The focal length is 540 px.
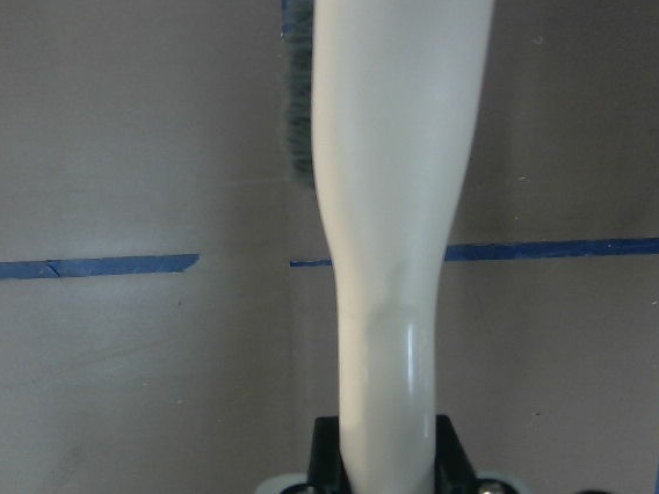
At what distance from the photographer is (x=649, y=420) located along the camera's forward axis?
34.9 cm

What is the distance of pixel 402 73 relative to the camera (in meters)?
0.126

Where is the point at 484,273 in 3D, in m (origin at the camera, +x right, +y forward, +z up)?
(0.093, 0.322, -0.016)

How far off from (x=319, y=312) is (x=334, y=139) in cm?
19.9

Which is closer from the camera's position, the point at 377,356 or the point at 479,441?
the point at 377,356

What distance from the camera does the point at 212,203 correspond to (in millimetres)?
305

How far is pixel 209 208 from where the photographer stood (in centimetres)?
30.5

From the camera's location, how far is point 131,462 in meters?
0.334

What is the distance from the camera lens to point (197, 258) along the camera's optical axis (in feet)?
1.019

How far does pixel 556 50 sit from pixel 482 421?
0.227 meters

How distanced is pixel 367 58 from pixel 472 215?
20.4cm

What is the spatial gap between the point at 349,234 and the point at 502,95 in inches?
8.13

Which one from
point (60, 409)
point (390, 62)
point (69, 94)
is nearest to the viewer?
point (390, 62)

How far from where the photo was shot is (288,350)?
32.5cm

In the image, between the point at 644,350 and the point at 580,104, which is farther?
the point at 644,350

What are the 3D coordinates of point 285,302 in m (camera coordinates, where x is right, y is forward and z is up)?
(-0.026, 0.319, -0.033)

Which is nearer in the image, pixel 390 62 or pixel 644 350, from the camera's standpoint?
pixel 390 62

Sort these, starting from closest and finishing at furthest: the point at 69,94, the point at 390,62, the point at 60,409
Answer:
1. the point at 390,62
2. the point at 69,94
3. the point at 60,409

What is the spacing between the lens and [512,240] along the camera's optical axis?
0.319 metres

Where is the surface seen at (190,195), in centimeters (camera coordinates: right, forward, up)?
(-7.8, 30.3, 2.9)

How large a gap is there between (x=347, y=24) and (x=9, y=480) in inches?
13.73

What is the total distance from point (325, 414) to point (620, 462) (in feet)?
0.665

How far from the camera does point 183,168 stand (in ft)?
0.985
